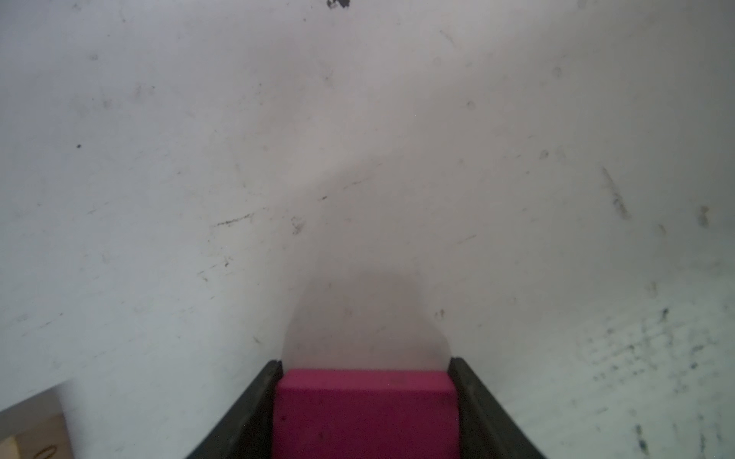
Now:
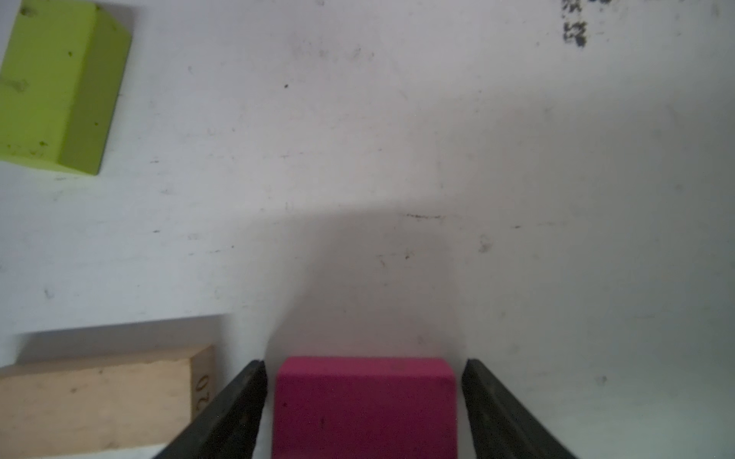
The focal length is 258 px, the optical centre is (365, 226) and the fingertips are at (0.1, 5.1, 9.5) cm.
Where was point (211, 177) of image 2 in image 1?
[22, 255]
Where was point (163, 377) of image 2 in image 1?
out of view
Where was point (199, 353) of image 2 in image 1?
[36, 427]
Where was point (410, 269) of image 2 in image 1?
[232, 274]
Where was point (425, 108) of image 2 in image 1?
[213, 118]
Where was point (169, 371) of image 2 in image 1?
out of view
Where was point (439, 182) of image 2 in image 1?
[241, 182]
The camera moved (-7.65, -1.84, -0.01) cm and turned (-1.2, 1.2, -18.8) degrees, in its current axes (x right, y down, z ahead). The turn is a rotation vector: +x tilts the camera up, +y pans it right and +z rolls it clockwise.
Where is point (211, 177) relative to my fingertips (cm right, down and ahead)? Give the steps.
Same point in image 1: (22, 255)
Lens distortion: small
Corrected for the turn = (22, 255) rotated by (1.2, -1.2, 18.8) degrees = (16, 134)
Parallax in x = 16 - 211 = -195 px
Pixels from centre = 16 - 365 = -349 px
Depth = (focal length × move right - pixels from centre × move ahead) / parallax = (258 × (-7.65) - (-349) × (-0.01)) / (-195) = (-1973.7 - 3.49) / (-195) = -1977.19 / (-195) = 10.1 cm
Right of the camera = (x - centre x) × depth / focal length = (211 - 365) × 10.1 / 258 = -6.0 cm
Down from the camera = (y - centre y) × depth / focal length = (177 - 226) × 10.1 / 258 = -1.9 cm
Offset = (right, down, depth) - fingertips = (-6.0, -1.9, 10.1) - (0.1, 5.1, 9.5) = (-6.1, -7.0, 0.6) cm
Is that point where the fingertips would close? no
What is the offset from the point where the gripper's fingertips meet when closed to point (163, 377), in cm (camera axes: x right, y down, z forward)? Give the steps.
Same point in image 1: out of view, so can't triangulate
Depth ≈ 8.5 cm
Right of the camera ≈ -6.7 cm
Down from the camera ≈ 4.7 cm
Offset = (right, down, depth) - fingertips = (-6.7, 4.7, 8.5) - (0.1, 5.1, 9.5) = (-6.8, -0.4, -1.0) cm
Is that point where the fingertips would close? no
